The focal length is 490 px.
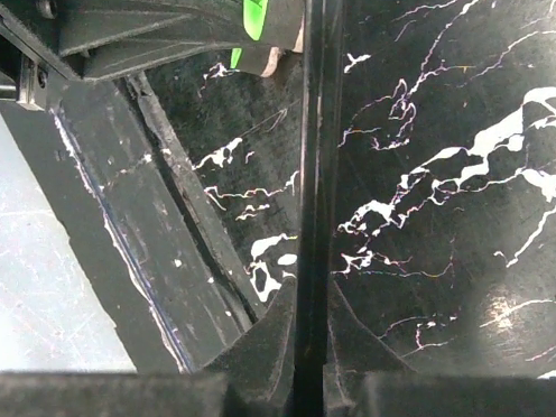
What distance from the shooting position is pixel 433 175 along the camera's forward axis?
0.253m

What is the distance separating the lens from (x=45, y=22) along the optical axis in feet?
0.533

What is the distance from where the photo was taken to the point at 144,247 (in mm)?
373

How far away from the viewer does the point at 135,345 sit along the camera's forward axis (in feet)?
1.326

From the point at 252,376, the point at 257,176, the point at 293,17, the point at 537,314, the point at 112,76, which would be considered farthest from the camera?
the point at 257,176

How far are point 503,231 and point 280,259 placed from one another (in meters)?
0.137

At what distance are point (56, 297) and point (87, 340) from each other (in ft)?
0.154

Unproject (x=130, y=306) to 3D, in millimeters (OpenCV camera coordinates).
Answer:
(-117, 78, 394)

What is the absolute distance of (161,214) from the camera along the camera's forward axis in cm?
35.8

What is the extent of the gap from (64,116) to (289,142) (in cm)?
19.1

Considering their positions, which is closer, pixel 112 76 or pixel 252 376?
pixel 252 376

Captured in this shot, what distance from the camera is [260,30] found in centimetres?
16.4

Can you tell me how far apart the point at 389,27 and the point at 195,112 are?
134mm

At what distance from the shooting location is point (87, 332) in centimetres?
43.1

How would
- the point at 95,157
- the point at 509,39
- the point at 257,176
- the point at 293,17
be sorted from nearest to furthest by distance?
the point at 293,17 < the point at 509,39 < the point at 257,176 < the point at 95,157

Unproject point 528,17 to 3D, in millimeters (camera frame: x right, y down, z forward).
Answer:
(114, -87, 214)

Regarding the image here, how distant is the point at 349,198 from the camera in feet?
0.918

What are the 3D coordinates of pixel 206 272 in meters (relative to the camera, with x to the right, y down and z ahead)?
(-0.050, 0.046, 0.352)

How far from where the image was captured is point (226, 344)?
360 millimetres

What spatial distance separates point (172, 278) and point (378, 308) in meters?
0.161

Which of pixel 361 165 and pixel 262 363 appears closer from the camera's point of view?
pixel 262 363

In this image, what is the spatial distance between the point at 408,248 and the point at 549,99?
0.342ft

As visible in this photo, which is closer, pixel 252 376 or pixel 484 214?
pixel 252 376
